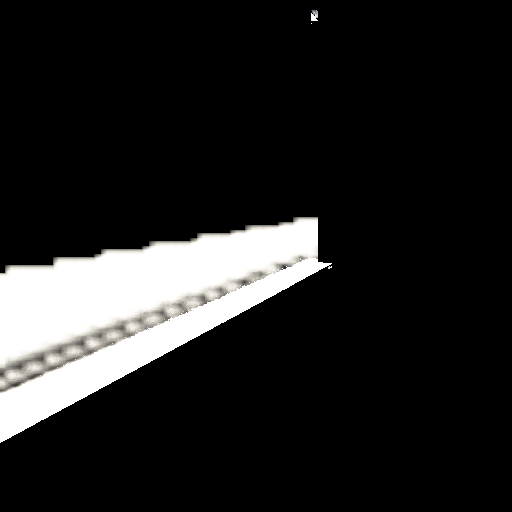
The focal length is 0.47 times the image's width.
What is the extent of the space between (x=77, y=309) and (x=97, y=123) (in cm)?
86.6

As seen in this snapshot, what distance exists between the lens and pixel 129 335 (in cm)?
134.1

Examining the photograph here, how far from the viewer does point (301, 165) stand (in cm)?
264.4

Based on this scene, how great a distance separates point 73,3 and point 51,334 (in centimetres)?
141.0

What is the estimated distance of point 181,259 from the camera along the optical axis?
1.561m

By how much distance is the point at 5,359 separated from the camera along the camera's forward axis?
966 mm

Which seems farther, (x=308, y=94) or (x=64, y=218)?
(x=308, y=94)

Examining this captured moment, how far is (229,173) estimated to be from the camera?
5.988ft

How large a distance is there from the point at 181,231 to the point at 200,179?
0.374 m

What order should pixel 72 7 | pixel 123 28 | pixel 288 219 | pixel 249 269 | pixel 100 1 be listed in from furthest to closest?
1. pixel 288 219
2. pixel 249 269
3. pixel 123 28
4. pixel 100 1
5. pixel 72 7

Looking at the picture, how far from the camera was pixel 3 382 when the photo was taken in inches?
38.06

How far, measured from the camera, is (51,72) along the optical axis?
39.45 inches

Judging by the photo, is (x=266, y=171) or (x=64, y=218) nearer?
(x=64, y=218)

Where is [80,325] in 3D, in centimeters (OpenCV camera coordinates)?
(-82.2, 32.6, 115.6)

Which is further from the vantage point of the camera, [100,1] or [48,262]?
[100,1]

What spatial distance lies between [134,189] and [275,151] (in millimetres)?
1396

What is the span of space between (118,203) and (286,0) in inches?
95.47

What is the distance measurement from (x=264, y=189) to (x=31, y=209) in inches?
62.37

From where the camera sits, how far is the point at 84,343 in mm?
1175

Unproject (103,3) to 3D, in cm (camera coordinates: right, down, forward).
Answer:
(-69.4, -114.9, 112.2)

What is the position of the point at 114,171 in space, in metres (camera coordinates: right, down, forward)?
(-0.697, -0.416, 1.215)

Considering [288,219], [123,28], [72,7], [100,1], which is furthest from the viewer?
[288,219]

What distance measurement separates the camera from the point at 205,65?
1.581 meters
